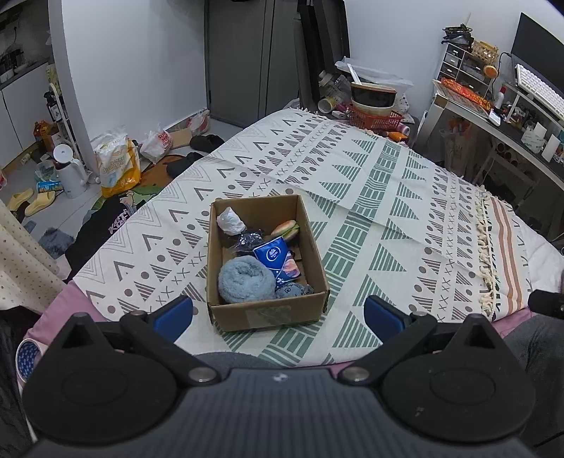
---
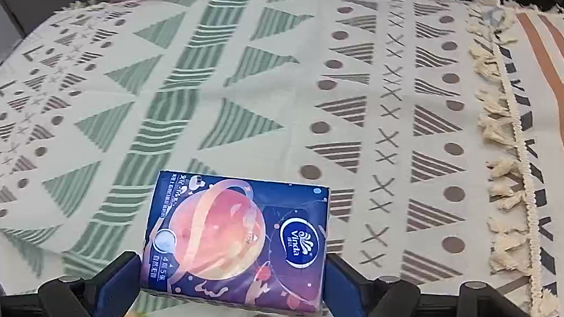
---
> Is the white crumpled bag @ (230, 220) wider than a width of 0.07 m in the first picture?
No.
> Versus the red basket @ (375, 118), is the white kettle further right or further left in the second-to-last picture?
Left.
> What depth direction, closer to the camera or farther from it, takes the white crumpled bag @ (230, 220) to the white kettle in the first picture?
Farther.
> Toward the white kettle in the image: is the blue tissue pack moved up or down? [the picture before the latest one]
Up.
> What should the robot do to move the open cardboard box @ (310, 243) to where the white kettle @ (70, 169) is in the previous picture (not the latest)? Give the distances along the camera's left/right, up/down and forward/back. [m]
Left by 1.144 m, then up by 0.355 m, then forward by 0.642 m.
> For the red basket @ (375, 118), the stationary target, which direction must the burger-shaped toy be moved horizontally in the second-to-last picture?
Right.
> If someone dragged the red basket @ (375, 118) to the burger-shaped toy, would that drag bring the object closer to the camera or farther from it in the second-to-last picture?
Closer.
